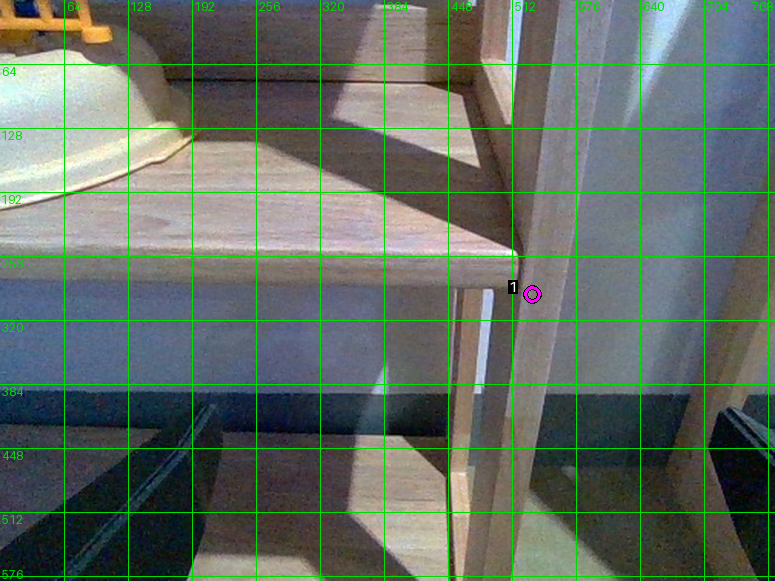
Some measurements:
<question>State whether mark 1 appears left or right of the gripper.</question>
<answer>Right.</answer>
